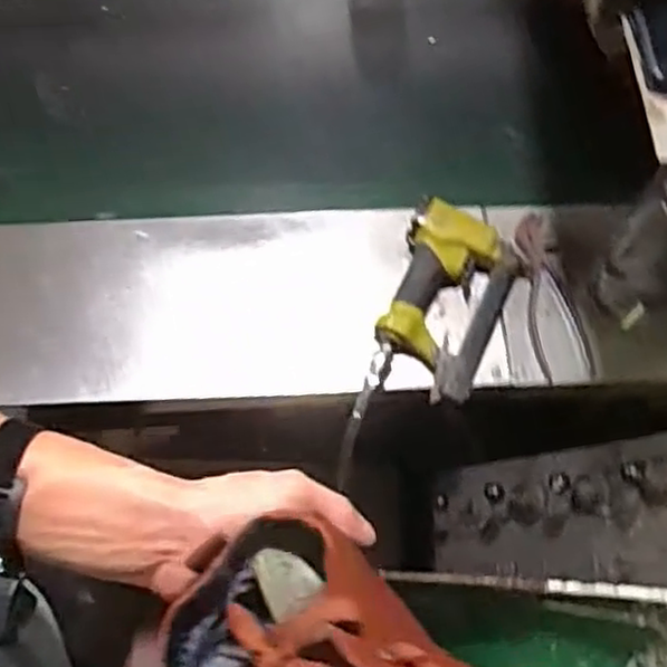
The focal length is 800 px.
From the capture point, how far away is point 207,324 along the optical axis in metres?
0.928

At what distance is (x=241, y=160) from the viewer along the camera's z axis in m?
1.216

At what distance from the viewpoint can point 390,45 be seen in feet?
3.704

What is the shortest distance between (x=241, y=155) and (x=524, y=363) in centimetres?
56.2

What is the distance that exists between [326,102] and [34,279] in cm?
51.5

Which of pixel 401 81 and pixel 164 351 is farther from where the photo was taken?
pixel 401 81

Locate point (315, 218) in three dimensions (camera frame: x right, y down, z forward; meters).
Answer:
(-0.021, -0.136, 0.934)

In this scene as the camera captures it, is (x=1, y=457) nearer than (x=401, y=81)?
Yes

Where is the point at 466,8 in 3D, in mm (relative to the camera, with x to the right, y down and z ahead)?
(191, -467, 1129)

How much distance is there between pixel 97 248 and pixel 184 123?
0.339 meters

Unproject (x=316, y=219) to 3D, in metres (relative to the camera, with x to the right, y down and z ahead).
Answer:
(-0.020, -0.134, 0.933)

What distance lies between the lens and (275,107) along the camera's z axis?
1.165 m

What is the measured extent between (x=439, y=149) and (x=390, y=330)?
47.7cm

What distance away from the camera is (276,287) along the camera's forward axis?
933mm

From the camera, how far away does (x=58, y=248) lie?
0.905m

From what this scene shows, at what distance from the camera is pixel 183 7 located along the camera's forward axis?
3.560ft

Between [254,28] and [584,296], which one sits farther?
[254,28]

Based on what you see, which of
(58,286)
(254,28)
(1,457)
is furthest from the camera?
(254,28)

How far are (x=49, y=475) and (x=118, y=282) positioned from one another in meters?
0.501

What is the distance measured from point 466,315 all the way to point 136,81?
0.588 metres

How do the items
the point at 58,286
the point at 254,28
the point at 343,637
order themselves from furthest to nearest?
the point at 254,28 → the point at 58,286 → the point at 343,637

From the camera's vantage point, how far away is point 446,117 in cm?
119.5

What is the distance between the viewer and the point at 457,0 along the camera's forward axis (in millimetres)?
1125
